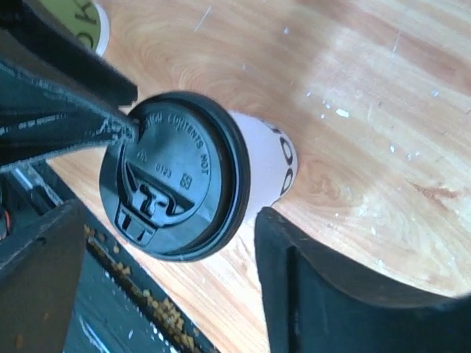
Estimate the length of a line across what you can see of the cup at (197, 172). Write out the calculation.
Real span ≈ 8.3 cm
Edges: (161, 258), (224, 109)
Span in pixels = √((224 − 161)² + (258 − 109)²) = 162 px
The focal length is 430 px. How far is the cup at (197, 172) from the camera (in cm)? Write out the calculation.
Depth = focal length × real span ÷ span in pixels = 430 × 8.3 ÷ 162 = 22.0 cm
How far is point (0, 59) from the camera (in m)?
0.17
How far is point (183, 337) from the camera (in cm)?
39.2
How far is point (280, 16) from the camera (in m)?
0.30
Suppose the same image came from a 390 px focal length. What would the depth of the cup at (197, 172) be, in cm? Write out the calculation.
Depth = focal length × real span ÷ span in pixels = 390 × 8.3 ÷ 162 = 20.0 cm
